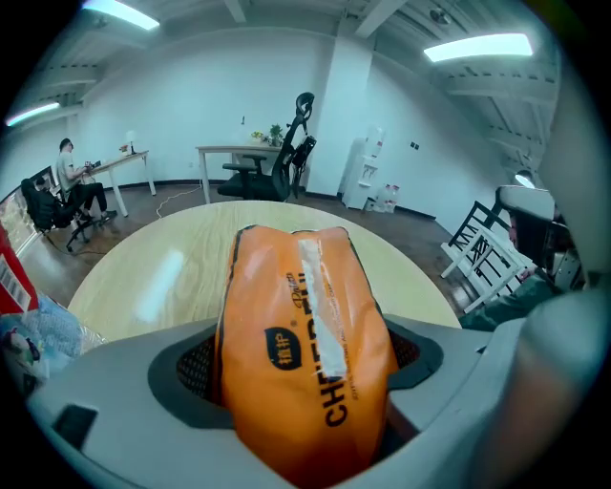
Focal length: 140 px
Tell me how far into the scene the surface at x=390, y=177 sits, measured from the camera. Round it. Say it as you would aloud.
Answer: two hundred fifteen centimetres
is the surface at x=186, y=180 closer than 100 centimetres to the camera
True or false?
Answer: false
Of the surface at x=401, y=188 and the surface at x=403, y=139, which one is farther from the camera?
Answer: the surface at x=401, y=188
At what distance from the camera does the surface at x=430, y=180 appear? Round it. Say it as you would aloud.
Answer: two hundred fourteen centimetres
